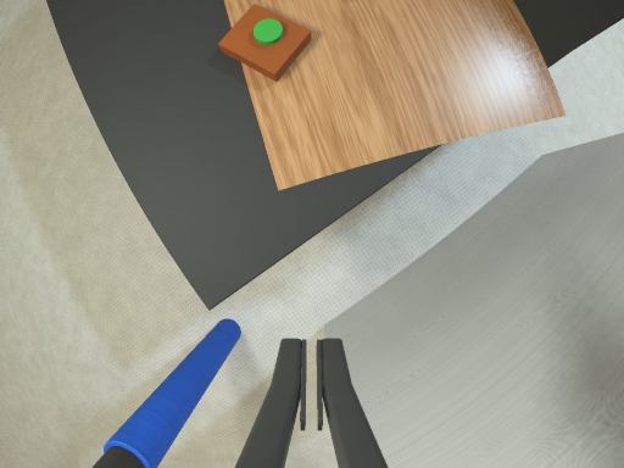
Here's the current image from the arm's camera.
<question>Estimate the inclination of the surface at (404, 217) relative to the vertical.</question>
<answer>Roughly 90°</answer>
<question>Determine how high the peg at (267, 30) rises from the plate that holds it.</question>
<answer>Roughly 8 mm</answer>
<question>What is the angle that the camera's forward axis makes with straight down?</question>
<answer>Roughly 2°</answer>
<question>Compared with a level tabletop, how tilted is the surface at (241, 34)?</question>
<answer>Roughly 0°</answer>
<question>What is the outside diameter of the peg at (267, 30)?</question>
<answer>Roughly 34 mm</answer>
